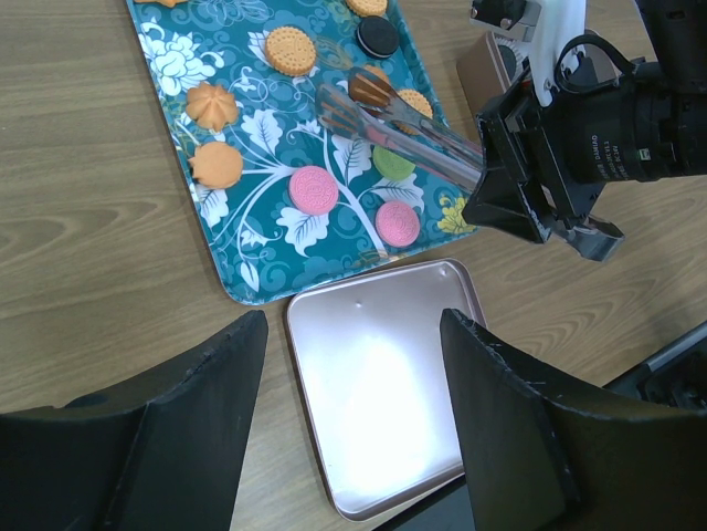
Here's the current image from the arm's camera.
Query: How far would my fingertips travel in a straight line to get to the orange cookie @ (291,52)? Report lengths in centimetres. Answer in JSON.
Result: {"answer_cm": 33.2}
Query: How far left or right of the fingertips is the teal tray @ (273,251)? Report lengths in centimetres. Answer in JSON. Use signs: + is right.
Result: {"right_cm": -6.7}
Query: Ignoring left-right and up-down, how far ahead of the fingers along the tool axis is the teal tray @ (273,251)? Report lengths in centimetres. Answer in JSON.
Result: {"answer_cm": 15.7}
